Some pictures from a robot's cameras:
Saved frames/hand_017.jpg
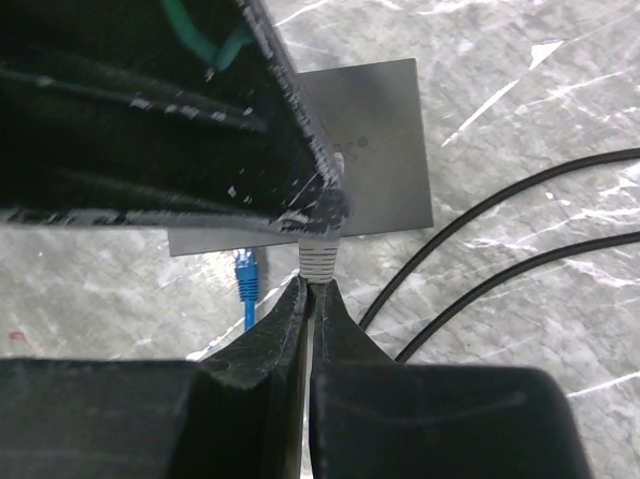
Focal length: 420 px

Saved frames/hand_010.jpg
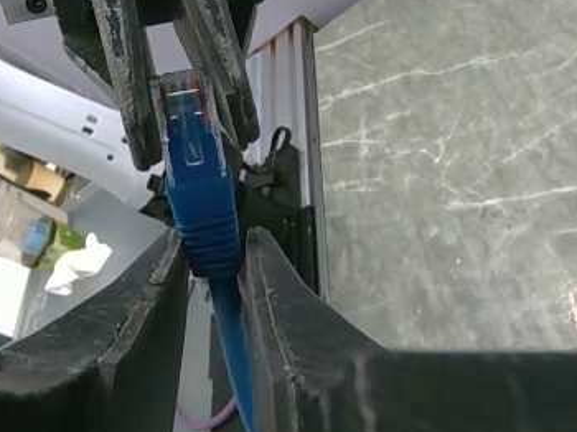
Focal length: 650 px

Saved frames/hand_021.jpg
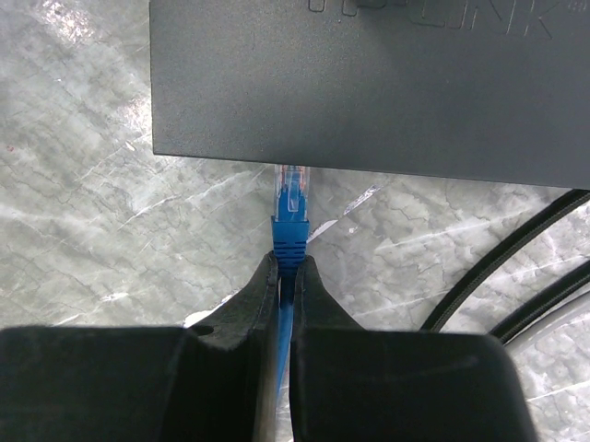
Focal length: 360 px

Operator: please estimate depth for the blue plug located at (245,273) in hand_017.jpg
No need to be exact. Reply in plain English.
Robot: About 0.26 m from the camera.
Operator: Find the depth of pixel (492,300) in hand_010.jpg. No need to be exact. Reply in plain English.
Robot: Somewhere near 0.44 m.
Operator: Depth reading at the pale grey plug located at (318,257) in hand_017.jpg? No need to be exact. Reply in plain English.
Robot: It's roughly 0.13 m from the lens.
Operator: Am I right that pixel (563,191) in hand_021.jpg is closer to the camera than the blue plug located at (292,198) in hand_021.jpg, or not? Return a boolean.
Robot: false
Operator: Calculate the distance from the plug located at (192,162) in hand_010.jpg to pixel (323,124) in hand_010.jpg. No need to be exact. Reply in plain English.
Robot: Best guess: 0.54 m.
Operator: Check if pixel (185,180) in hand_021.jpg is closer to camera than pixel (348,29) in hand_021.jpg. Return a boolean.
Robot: false
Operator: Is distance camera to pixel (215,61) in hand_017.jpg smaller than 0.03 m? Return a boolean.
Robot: false
